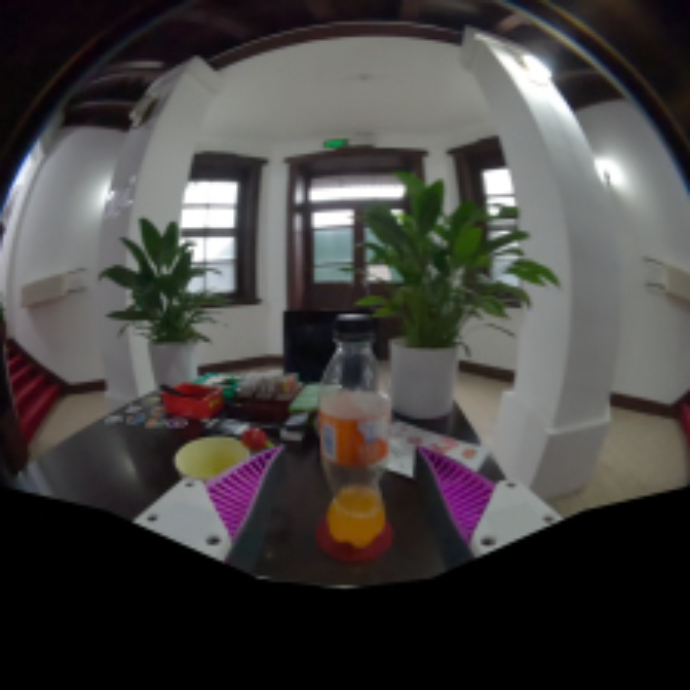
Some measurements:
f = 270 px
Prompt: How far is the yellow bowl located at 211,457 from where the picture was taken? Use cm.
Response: 29.5 centimetres.

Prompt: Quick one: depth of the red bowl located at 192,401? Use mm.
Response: 522 millimetres.

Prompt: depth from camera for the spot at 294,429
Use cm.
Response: 48.7 centimetres.

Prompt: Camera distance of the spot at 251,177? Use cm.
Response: 275.5 centimetres.

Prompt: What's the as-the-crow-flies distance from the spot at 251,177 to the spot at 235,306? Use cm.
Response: 167.5 centimetres.

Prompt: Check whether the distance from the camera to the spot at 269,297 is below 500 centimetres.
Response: Yes.

